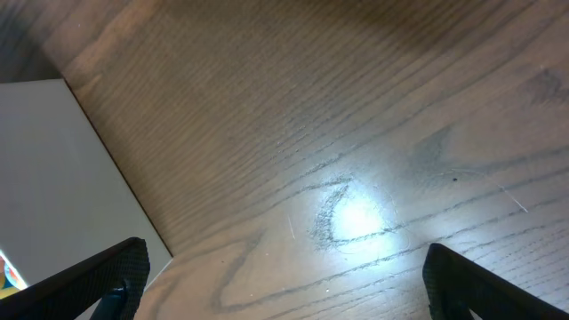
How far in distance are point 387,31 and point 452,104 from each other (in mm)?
61

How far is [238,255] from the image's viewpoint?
0.844 ft

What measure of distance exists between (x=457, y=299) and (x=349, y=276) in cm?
17.0

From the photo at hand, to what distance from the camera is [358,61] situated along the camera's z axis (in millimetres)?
183

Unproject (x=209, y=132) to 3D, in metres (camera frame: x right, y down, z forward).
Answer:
(-0.056, -0.020, 0.224)

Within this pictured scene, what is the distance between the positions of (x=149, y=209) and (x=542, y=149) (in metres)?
0.299

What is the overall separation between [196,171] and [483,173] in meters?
0.208

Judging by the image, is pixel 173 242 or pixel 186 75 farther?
pixel 173 242

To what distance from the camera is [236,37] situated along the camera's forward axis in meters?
0.196

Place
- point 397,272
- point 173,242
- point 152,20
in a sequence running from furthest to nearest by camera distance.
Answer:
point 173,242
point 397,272
point 152,20

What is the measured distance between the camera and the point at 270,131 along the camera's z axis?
8.35 inches

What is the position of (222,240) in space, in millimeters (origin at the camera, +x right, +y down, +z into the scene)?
(-53, 73, 256)

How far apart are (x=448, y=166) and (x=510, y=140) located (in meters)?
0.038

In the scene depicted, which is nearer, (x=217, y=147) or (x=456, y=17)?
(x=456, y=17)

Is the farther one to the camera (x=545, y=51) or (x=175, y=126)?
(x=175, y=126)

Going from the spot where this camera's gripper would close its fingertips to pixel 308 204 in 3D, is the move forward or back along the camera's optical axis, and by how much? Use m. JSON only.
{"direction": "forward", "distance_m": 0.130}

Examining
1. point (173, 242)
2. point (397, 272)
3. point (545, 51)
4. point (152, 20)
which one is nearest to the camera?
point (545, 51)

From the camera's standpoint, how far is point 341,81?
189 millimetres

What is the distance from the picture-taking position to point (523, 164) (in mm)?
180

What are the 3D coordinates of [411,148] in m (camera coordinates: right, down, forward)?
(0.087, -0.007, 0.193)

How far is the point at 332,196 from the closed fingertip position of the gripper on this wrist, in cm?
12.9

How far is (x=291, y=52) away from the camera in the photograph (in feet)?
0.625

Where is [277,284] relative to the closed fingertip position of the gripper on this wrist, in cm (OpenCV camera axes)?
(-0.3, 7.7, 16.3)

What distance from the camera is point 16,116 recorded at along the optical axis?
0.196m

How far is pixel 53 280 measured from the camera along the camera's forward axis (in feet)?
0.210

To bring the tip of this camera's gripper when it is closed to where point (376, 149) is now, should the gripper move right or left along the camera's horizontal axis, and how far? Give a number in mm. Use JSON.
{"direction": "right", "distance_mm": 65}

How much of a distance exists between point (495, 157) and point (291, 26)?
15.6 cm
